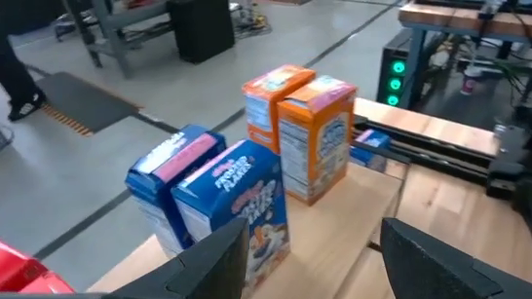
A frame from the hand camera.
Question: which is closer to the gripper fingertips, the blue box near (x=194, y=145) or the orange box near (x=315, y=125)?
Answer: blue box

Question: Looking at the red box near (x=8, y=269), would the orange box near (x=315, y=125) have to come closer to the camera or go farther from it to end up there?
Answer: closer

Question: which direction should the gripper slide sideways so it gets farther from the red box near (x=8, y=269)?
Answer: right

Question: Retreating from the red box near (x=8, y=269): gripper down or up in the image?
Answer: up

